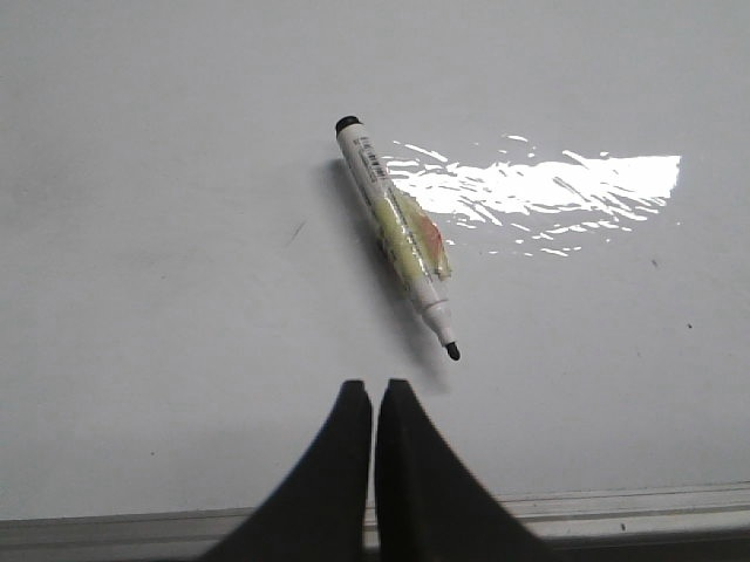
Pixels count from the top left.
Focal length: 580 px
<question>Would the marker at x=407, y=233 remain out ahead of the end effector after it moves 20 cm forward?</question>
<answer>No</answer>
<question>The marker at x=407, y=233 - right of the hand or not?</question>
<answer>Yes</answer>
